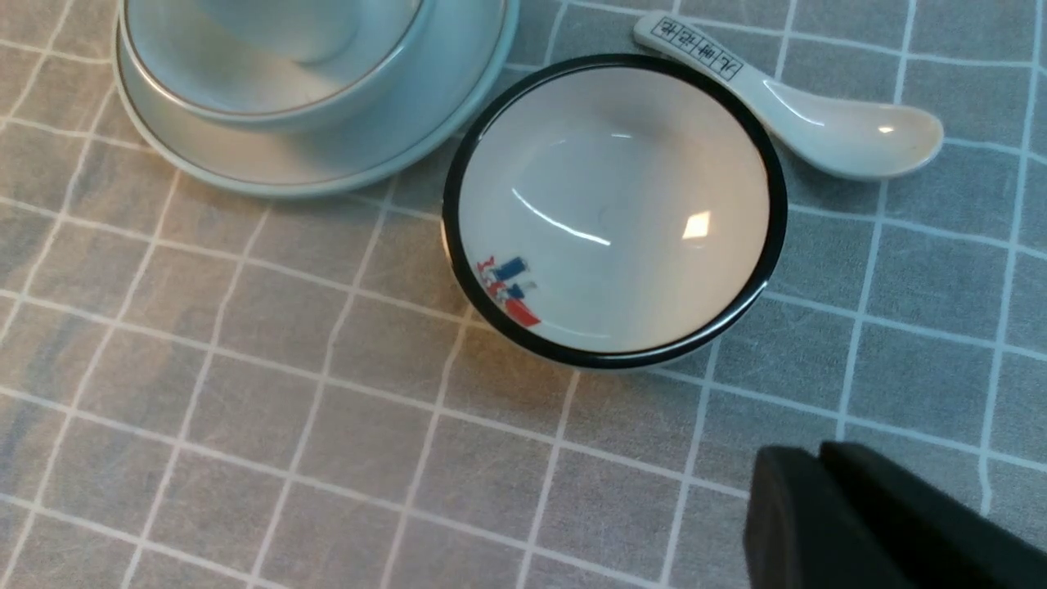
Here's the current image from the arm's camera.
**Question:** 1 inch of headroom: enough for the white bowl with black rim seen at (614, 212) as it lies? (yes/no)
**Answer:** no

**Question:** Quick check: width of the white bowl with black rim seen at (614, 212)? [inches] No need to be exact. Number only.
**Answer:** 4

